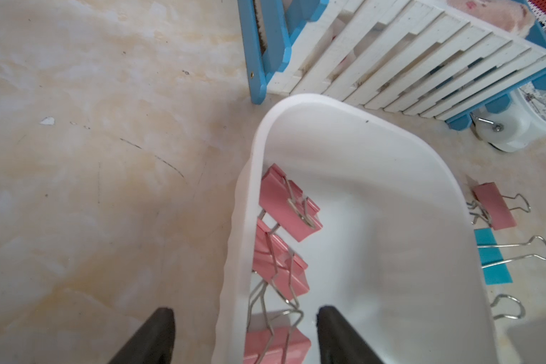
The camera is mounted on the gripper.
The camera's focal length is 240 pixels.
how far do I still have to push forward to be even with the pink clip at (493, 206)
[cm]
18.0 cm

Horizontally speaking, is the pink clip at (493, 206) right of the tool tip?
Yes

